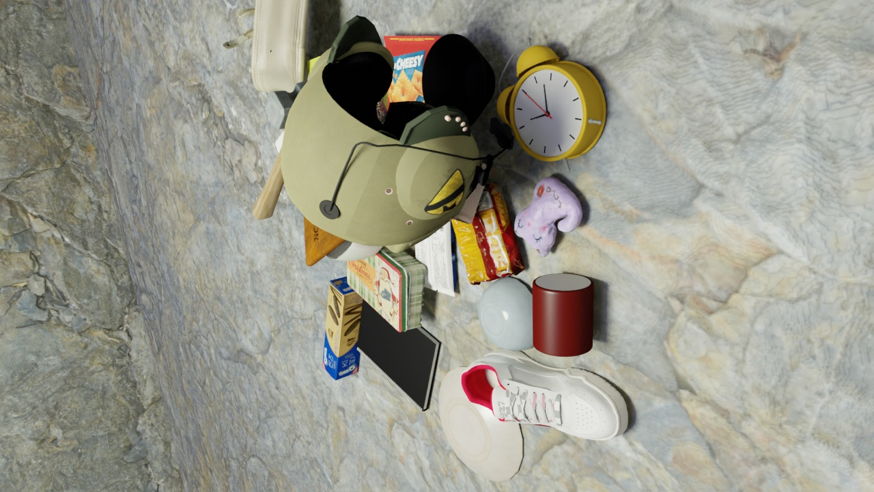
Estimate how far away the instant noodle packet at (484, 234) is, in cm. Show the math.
Edges: (489, 183), (516, 274)
Actual size ≈ 13.2 cm
Size in pixels = √((516 − 489)² + (274 − 183)²) = 95 px
Focal length ≈ 630 px
Depth = focal length × actual size / size in pixels = 630 × 13.2 / 95 = 87.5 cm
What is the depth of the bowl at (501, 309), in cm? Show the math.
Edges: (505, 277), (505, 350)
Actual size ≈ 10.1 cm
Size in pixels = 350 − 277 = 73 px
Depth = focal length × actual size / size in pixels = 630 × 10.1 / 73 = 87.2 cm
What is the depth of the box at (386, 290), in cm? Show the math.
Edges: (398, 252), (398, 331)
Actual size ≈ 13.3 cm
Size in pixels = 331 − 252 = 79 px
Depth = focal length × actual size / size in pixels = 630 × 13.3 / 79 = 106.1 cm
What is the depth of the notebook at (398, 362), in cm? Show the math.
Edges: (363, 300), (425, 410)
Actual size ≈ 22.6 cm
Size in pixels = √((425 − 363)² + (410 − 300)²) = 126 px
Depth = focal length × actual size / size in pixels = 630 × 22.6 / 126 = 113.0 cm
